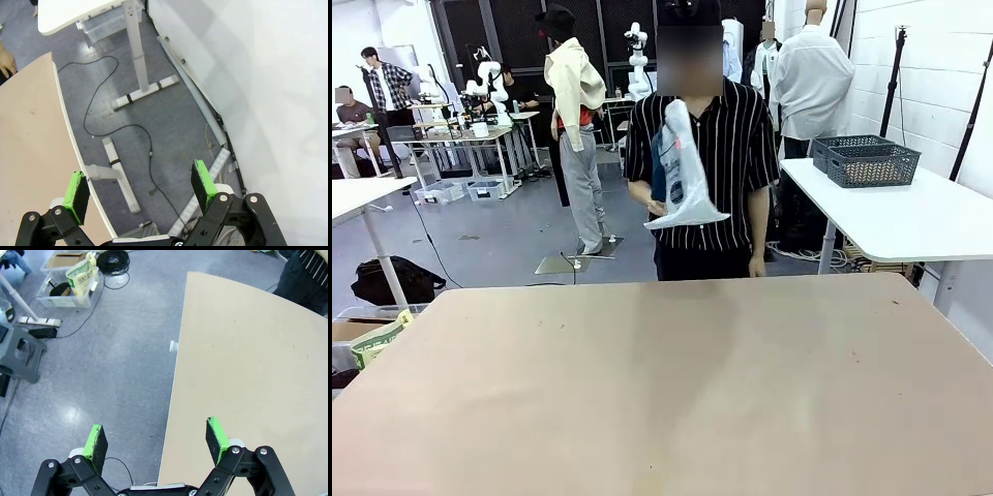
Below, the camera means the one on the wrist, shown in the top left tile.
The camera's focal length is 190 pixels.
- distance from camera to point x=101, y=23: 1.3 metres.
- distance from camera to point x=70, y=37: 1.5 metres.
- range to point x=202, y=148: 1.2 metres.
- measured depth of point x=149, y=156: 1.2 metres.
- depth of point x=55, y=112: 0.3 metres.
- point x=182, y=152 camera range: 1.2 metres.
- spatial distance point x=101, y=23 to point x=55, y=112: 1.3 metres.
